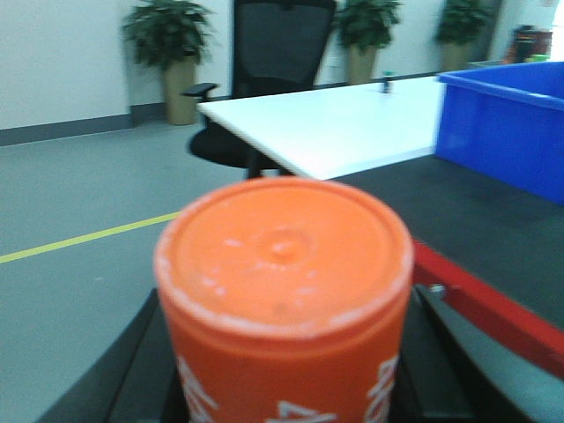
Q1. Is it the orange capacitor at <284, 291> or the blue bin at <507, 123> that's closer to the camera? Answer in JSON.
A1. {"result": "orange capacitor"}

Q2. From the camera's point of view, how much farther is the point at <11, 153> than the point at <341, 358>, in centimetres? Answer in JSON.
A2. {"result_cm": 306.8}

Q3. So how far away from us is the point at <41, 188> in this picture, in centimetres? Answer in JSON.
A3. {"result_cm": 265.2}

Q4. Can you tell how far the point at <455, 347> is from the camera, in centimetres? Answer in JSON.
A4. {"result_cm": 8.2}

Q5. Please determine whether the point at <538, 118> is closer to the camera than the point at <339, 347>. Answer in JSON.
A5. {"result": false}

